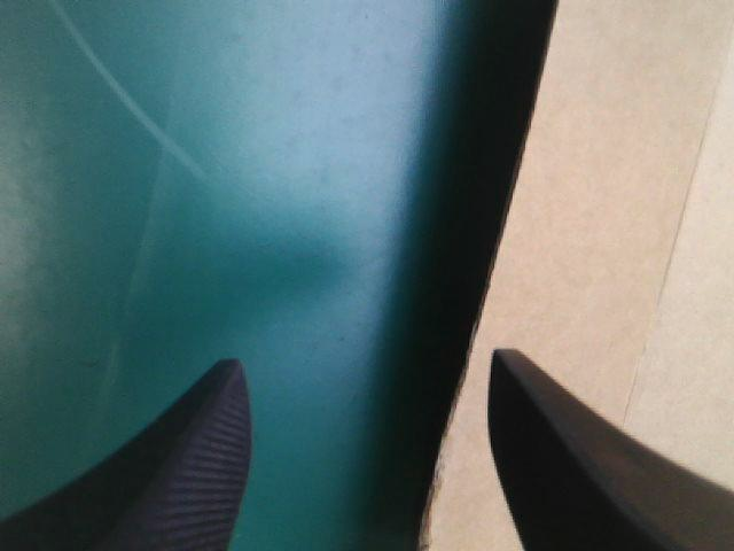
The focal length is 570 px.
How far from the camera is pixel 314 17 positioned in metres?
0.174

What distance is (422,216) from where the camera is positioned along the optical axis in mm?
192

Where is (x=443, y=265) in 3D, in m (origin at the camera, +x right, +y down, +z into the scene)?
(0.028, 0.006, 0.197)

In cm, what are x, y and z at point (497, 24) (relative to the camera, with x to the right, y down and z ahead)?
(4.5, -7.4, 19.0)

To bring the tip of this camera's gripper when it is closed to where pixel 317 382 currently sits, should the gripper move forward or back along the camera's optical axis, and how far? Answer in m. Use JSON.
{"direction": "forward", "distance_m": 0.070}

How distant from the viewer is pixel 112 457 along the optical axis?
0.268 ft

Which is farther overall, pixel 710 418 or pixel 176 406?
pixel 710 418

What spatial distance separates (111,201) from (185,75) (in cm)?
4.2

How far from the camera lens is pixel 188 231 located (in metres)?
0.172

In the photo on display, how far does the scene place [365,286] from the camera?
190mm

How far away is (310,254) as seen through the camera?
18.3 cm

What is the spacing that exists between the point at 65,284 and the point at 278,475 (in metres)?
0.091

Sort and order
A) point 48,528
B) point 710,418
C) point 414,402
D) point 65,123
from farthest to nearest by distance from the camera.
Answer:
1. point 710,418
2. point 414,402
3. point 65,123
4. point 48,528

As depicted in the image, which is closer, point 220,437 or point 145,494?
point 145,494

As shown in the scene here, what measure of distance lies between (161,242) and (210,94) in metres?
0.046

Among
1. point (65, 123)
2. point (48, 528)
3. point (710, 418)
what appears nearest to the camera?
point (48, 528)

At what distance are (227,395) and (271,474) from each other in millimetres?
102

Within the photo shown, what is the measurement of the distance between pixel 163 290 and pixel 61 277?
0.028m

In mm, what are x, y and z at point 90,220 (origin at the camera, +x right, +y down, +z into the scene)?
(-78, -8, 164)

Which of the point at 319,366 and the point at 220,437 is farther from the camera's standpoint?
the point at 319,366

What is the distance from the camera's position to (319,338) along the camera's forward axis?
18.8cm

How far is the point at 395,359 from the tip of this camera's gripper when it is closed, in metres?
0.078

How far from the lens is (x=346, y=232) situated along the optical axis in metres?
0.186

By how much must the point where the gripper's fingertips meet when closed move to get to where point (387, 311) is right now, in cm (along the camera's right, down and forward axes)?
(0.7, -1.0, 7.3)

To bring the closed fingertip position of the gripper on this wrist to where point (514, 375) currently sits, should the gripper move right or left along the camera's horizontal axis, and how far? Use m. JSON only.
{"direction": "right", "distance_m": 0.026}

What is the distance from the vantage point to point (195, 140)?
16.9 cm

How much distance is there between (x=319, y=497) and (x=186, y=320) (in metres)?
0.078
